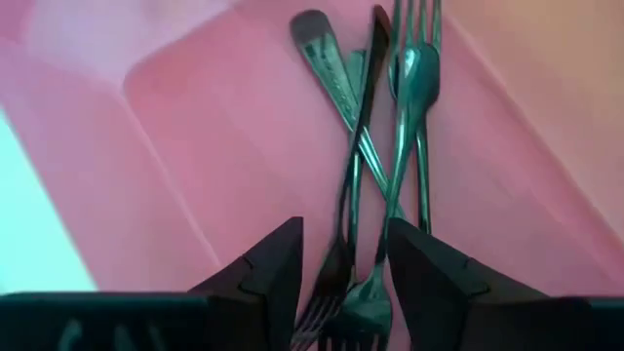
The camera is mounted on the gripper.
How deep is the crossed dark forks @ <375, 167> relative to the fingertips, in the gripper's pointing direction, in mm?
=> 43
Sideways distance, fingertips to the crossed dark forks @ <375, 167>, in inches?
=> right: 0.7
